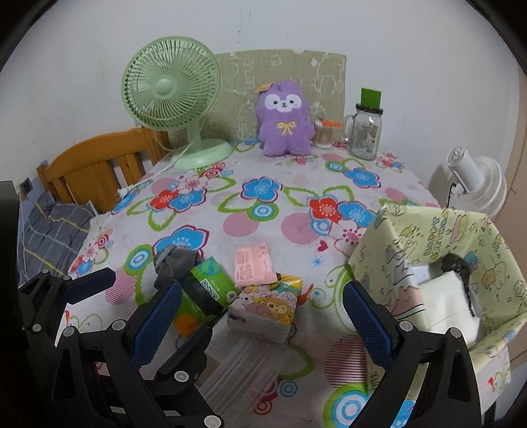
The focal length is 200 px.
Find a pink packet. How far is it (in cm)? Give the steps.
Position in the image: (255, 268)
Endpoints: (234, 271), (271, 262)
Span in the image = √((271 - 234)² + (271 - 262)²) = 38 px
True span ≈ 3.9 cm
Distance = focal length · true span / span in the image = 200 · 3.9 / 38 = 20.5 cm
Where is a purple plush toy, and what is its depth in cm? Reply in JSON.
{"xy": [284, 121], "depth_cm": 43.8}
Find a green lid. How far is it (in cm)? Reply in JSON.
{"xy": [371, 98], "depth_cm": 36.3}
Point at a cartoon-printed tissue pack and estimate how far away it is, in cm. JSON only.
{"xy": [266, 306], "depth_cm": 15.2}
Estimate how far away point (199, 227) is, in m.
0.30
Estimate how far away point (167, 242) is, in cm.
27.7
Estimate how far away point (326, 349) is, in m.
0.16
